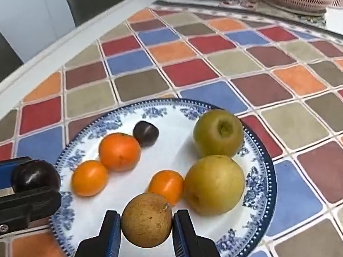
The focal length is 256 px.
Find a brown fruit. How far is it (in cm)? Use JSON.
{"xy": [147, 225], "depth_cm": 11.3}
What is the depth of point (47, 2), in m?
0.94
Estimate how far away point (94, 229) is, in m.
0.21
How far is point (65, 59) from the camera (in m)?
0.45
